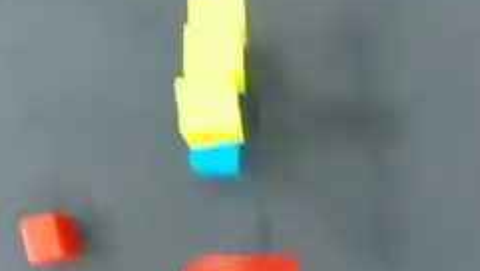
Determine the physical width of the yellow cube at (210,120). Approx. 3.0 centimeters.
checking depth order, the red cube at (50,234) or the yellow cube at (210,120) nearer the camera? The yellow cube.
